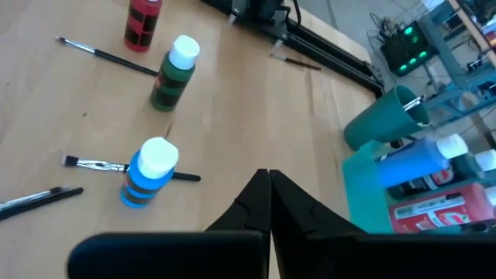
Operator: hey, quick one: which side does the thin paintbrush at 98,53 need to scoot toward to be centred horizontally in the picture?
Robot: Right
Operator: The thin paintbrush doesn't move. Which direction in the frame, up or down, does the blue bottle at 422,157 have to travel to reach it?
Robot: Up
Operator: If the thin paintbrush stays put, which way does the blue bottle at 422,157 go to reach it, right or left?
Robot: Left
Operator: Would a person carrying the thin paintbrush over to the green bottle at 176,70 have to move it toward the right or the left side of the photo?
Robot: Right
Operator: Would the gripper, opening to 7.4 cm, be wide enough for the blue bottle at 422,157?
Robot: Yes
